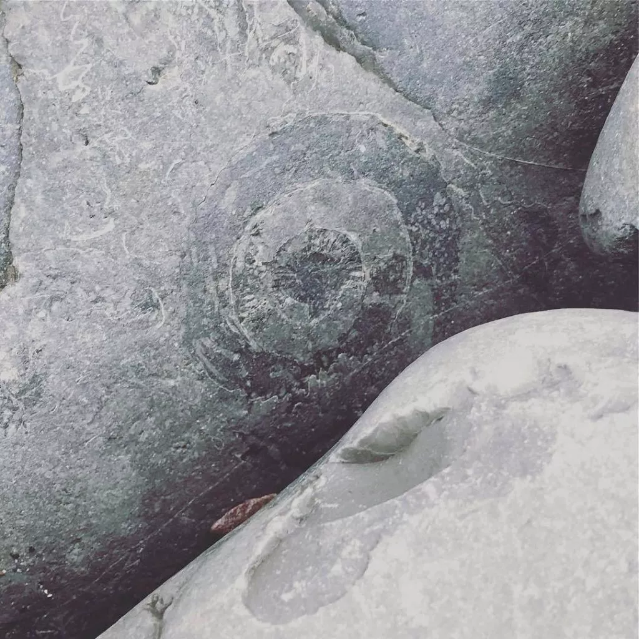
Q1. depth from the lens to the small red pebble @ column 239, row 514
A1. 56.0 centimeters

